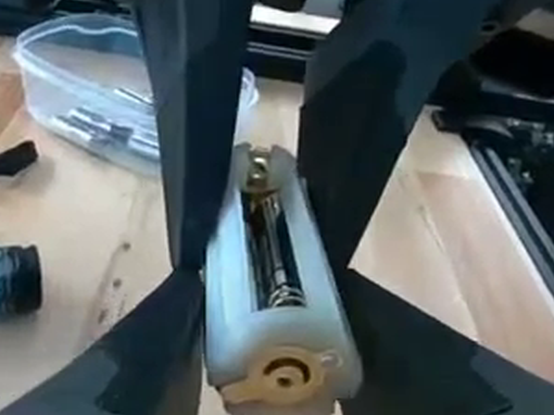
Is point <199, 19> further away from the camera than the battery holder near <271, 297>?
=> Yep.
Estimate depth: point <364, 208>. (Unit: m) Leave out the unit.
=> 0.125
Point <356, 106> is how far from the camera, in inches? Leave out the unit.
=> 5.0
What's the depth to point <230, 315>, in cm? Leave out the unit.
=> 8.7
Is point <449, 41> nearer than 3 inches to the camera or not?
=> Nope.
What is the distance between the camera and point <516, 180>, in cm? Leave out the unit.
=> 49.8
